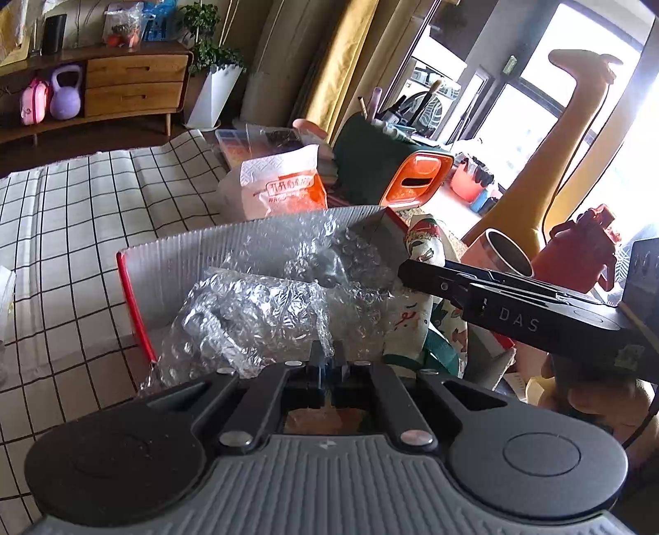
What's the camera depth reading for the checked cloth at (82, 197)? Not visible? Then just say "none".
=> Around 31.3 cm
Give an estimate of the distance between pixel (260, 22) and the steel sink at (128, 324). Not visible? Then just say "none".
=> none
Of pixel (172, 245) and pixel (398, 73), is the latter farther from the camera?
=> Yes
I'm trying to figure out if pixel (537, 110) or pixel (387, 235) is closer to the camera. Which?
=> Pixel (387, 235)
